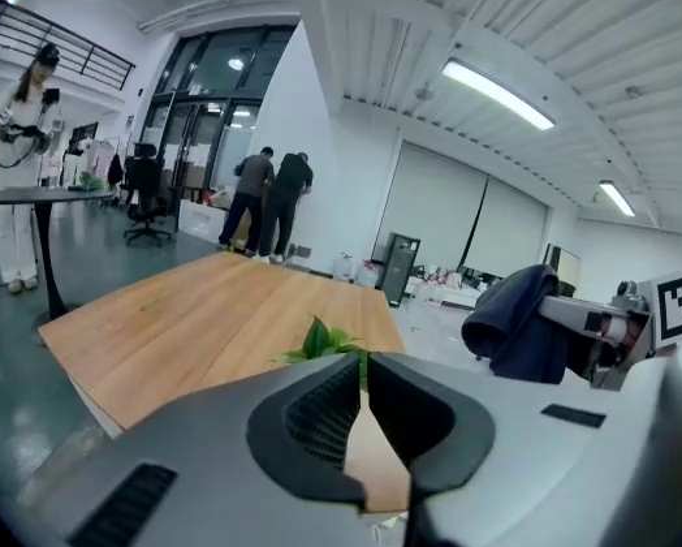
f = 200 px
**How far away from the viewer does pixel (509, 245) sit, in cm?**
311.9 cm

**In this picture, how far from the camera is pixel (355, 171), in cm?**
287.1 cm

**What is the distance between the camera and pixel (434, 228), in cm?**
317.3 cm

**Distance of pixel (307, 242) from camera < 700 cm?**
Yes

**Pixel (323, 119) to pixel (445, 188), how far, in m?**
2.400 m

